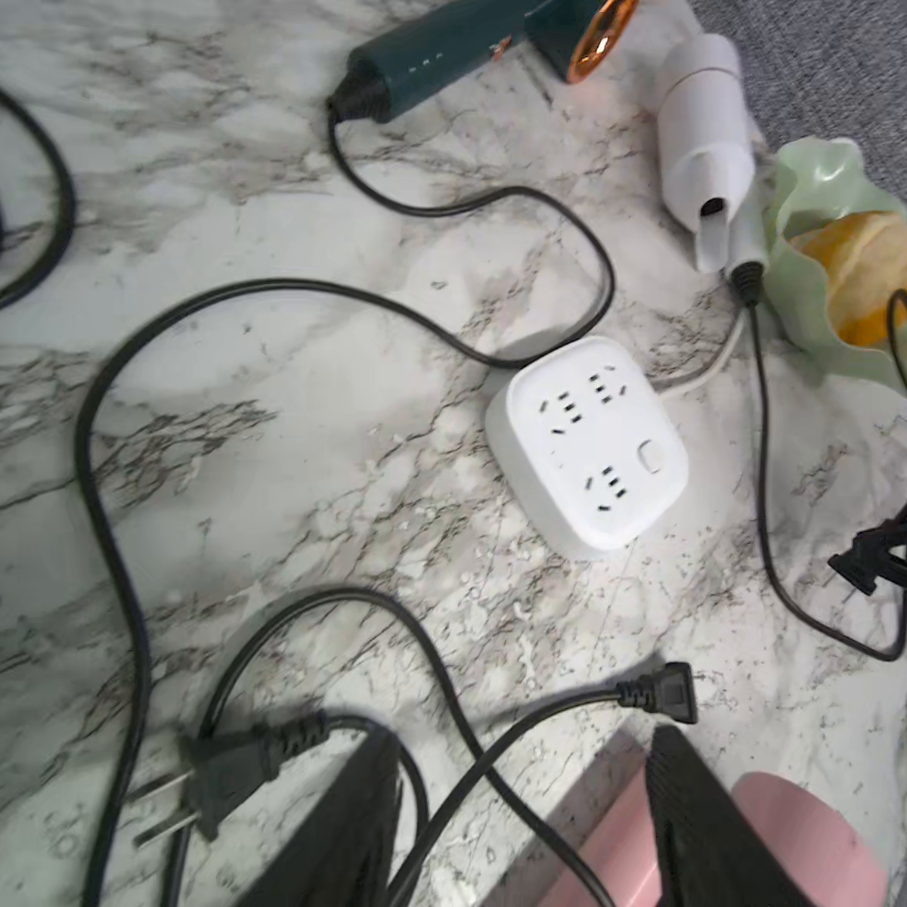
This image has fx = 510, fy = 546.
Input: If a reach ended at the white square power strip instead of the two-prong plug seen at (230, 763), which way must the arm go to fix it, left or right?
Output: left
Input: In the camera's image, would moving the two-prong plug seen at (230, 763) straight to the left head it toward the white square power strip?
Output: no
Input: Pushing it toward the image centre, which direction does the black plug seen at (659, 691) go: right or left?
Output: left
